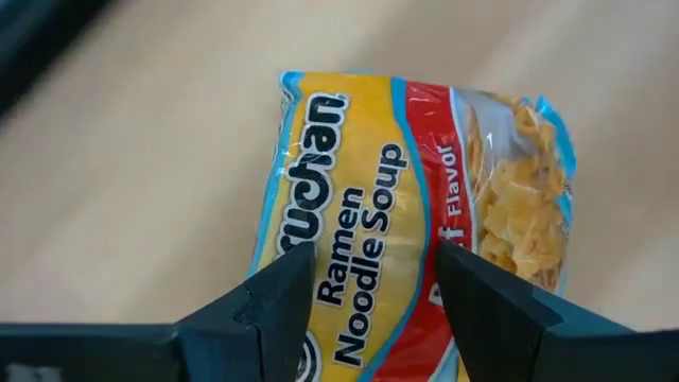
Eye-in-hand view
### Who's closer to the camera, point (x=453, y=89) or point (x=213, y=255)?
Point (x=453, y=89)

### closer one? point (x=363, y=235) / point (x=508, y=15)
Point (x=363, y=235)

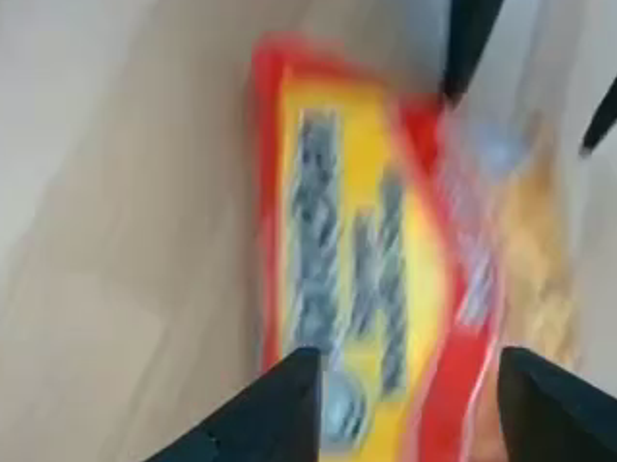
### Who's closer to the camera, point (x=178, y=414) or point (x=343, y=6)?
Point (x=178, y=414)

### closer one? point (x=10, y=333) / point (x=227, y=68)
Point (x=10, y=333)

